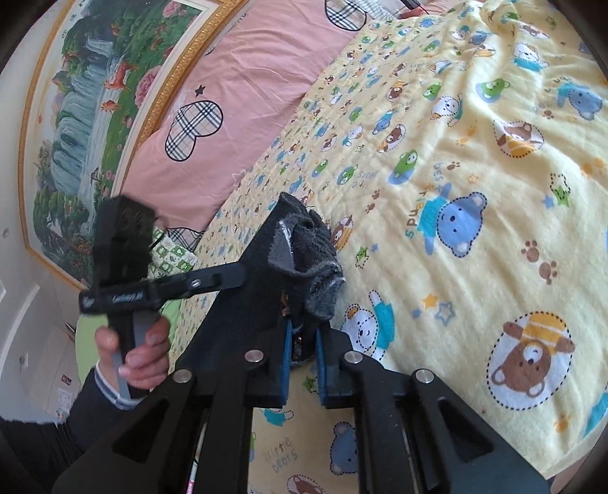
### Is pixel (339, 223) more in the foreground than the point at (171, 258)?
Yes.

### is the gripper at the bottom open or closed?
Mostly closed

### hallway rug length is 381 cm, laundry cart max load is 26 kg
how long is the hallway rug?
381 cm

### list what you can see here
A bed with a cartoon-print sheet, dark grey cloth, pink fabric with checked hearts, a framed waterfall picture, a green patterned item, a person's hand, a black handheld device and gripper fingers.

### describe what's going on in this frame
A gripper is at a bed covered with a pale yellow cartoon animal sheet, with a bunched dark grey cloth at its fingertips. On the left a hand holds another black gripper-like device. Behind are pink fabric with checked hearts and a gold-framed waterfall picture on the wall.

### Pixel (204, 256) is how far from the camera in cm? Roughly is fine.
66

